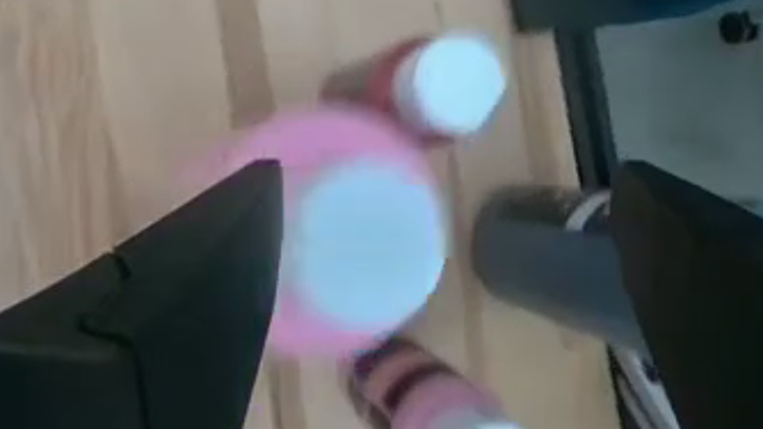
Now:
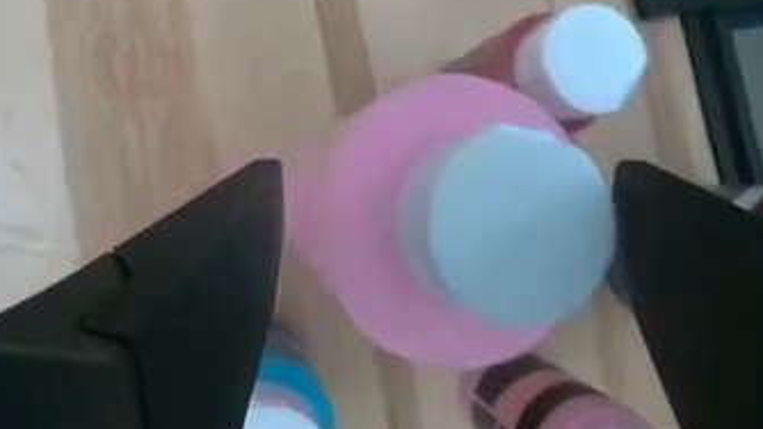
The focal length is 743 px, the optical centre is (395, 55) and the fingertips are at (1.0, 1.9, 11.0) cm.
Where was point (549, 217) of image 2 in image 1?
[396, 234]
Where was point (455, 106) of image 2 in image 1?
[331, 138]
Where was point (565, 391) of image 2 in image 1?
[423, 370]
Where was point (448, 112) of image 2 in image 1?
[325, 144]
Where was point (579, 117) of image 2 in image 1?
[443, 135]
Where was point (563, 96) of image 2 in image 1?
[430, 117]
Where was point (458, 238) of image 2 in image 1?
[323, 260]
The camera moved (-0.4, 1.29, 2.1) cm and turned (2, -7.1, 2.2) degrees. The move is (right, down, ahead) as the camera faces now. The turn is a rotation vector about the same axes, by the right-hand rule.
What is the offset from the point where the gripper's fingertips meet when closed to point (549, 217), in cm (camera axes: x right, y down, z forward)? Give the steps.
In image 1: (396, 234)
Lens distortion: small
With the camera's turn undone = (396, 234) rotated by (-2, 7.1, -2.2) degrees = (497, 261)
Shift in x = 497 - 549 = -52 px
Pixels from centre = 497 - 395 = 102 px
Depth = (focal length * move right - pixels from centre * move ahead) / shift = (743 * (-0.4) - 102 * 2.1) / (-52) = (-297.2 - 214.2) / (-52) = -511.4 / (-52) = 9.8 cm
Right of the camera = (x - centre x) * depth / focal length = (549 - 395) * 9.8 / 743 = 2.0 cm
Down from the camera = (y - centre y) * depth / focal length = (217 - 55) * 9.8 / 743 = 2.1 cm
From the fingertips = (right, down, depth) - fingertips = (2.0, 2.1, 9.8) - (1.0, 1.9, 11.0) = (1.0, 0.2, -1.2) cm
Would closing now pinch that exact spot? yes
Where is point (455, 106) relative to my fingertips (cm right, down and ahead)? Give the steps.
In image 1: (331, 138)
Lens distortion: small
With the camera's turn undone = (331, 138) rotated by (-2, 7.1, -2.2) degrees = (427, 165)
Shift in y = 165 - 106 = 59 px
Pixels from centre = 165 - 55 = 110 px
Depth = (focal length * move down - pixels from centre * move ahead) / shift = (743 * 1.29 - 110 * 2.1) / 59 = (958.47 - 231) / 59 = 727.47 / 59 = 12.3 cm
Right of the camera = (x - centre x) * depth / focal length = (455 - 395) * 12.3 / 743 = 1.0 cm
Down from the camera = (y - centre y) * depth / focal length = (106 - 55) * 12.3 / 743 = 0.8 cm
From the fingertips = (right, down, depth) - fingertips = (1.0, 0.8, 12.3) - (1.0, 1.9, 11.0) = (0.0, -1.1, 1.3) cm
Would closing now pinch that exact spot? no
